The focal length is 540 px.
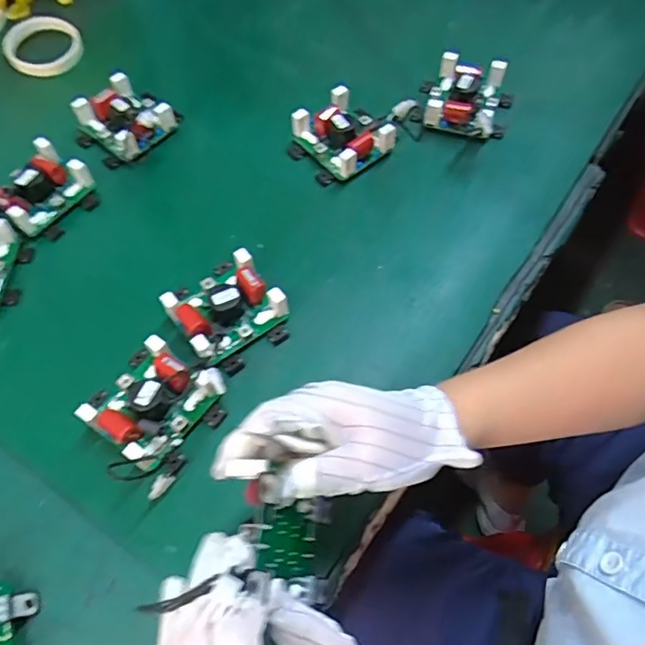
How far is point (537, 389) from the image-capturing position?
0.358 metres

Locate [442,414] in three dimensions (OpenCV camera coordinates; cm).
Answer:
(7.2, 5.6, 32.1)

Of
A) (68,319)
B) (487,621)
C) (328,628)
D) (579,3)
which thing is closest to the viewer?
(328,628)

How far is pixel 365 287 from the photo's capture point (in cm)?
51.2

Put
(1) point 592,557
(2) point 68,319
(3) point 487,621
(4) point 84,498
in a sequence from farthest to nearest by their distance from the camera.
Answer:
(2) point 68,319 > (3) point 487,621 > (4) point 84,498 > (1) point 592,557

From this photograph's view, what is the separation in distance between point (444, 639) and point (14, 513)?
0.366 meters

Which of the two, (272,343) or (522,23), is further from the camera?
(522,23)

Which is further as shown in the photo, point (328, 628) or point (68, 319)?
point (68, 319)

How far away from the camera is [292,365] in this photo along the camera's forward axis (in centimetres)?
46.5

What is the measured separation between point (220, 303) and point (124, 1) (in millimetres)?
550

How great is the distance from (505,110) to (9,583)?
635 mm

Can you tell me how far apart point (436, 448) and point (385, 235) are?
280mm

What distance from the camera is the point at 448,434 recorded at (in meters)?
0.316

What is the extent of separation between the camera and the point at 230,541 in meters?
0.274

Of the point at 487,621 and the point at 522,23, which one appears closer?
the point at 487,621

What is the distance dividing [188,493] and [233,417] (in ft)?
0.223

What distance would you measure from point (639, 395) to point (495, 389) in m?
0.117

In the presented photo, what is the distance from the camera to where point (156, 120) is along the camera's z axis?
591 mm

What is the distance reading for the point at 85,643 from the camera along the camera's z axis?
361 mm

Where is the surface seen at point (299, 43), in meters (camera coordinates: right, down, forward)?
(-0.028, -0.343, 0.689)

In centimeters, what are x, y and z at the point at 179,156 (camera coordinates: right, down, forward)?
(-15.8, -18.3, 61.0)

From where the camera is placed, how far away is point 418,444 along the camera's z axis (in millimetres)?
308

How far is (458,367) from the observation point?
46.1cm
